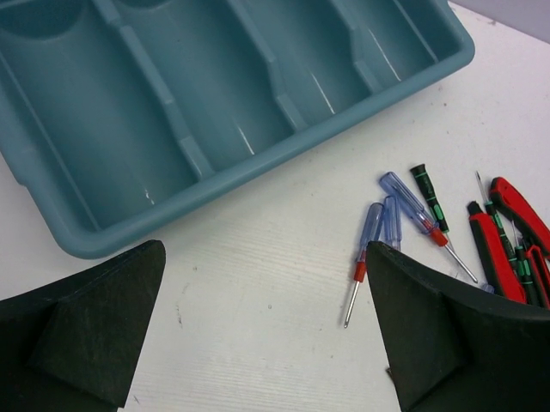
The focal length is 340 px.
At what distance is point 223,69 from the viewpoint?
40.0 centimetres

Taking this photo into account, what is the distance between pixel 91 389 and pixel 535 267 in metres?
0.55

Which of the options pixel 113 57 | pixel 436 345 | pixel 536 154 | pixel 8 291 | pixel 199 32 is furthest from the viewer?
pixel 536 154

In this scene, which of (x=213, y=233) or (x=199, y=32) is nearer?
(x=213, y=233)

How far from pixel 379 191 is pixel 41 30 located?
0.43m

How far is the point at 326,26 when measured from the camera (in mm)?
422

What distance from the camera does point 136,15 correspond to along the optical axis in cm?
39.8

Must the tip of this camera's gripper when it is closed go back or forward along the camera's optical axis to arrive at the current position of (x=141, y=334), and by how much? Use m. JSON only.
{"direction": "back", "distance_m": 0.024}

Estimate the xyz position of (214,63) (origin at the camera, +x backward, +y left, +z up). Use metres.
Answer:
(-0.401, 0.076, 0.177)

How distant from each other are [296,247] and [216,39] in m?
0.27

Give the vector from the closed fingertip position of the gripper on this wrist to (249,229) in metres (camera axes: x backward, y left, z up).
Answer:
(-0.235, 0.026, -0.006)

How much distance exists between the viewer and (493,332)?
0.201 feet

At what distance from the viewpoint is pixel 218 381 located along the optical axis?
0.34 m

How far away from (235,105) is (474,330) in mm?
370

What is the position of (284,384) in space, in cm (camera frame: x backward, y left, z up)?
(-35.6, -0.7, -18.5)

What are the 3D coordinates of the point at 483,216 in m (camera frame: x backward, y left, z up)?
(-0.456, -0.282, -0.009)

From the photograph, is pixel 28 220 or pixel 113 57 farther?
pixel 113 57

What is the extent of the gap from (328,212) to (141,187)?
21.7cm

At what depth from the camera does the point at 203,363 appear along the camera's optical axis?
1.118 ft

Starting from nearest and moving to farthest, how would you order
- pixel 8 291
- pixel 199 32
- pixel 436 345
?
pixel 436 345, pixel 8 291, pixel 199 32

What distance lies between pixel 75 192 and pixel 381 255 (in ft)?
0.91

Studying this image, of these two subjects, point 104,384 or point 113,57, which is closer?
point 104,384

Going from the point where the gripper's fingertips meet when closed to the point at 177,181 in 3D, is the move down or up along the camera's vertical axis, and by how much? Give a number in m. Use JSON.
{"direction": "up", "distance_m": 0.047}

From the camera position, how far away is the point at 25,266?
321 mm

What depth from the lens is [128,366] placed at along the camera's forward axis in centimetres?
11.5

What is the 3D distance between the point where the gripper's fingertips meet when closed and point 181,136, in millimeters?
220

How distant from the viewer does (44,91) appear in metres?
0.34
